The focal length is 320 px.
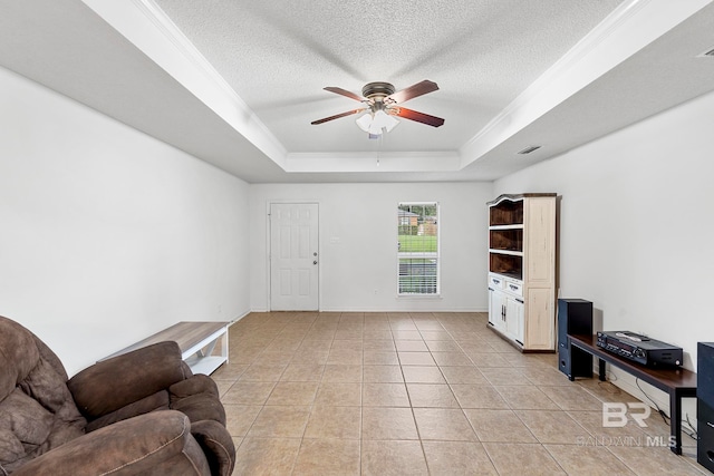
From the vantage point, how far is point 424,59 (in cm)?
225

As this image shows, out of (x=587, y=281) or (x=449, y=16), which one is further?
(x=587, y=281)

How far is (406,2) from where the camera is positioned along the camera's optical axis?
5.62ft

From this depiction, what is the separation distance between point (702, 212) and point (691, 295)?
59 cm

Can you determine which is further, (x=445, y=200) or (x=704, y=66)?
(x=445, y=200)

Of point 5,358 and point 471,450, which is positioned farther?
point 471,450

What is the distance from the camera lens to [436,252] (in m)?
5.86

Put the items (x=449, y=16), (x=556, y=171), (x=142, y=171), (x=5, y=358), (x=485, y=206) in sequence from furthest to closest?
(x=485, y=206)
(x=556, y=171)
(x=142, y=171)
(x=449, y=16)
(x=5, y=358)

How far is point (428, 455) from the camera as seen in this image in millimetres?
2010

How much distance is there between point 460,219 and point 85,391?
5.37 metres

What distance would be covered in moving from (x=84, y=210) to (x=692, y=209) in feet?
14.3

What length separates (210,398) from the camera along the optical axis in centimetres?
177

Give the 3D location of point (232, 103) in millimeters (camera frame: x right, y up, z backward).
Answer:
(-1087, 1180, -2805)

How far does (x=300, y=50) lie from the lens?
7.00 ft

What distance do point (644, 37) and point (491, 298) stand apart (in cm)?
364

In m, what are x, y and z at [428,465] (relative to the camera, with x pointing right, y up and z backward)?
(0.43, -1.36, -1.92)

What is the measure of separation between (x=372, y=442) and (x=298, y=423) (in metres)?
0.57

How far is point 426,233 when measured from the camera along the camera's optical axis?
5.89 metres

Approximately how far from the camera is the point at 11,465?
1177 millimetres

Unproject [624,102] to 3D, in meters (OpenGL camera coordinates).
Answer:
(1.93, 0.98, -2.32)

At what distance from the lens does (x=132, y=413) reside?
1.65m

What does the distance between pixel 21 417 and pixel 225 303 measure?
352cm

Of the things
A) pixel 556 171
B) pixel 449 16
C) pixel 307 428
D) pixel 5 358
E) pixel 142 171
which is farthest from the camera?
pixel 556 171
